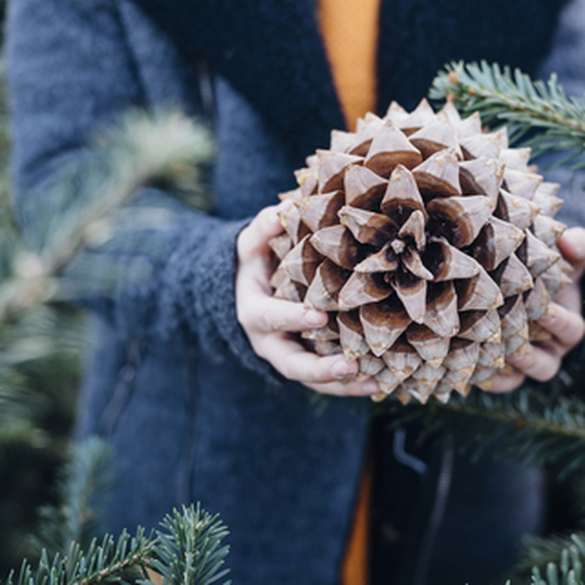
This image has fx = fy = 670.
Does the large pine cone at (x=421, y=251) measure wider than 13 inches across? No.
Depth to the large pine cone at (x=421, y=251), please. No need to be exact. About 41 centimeters.
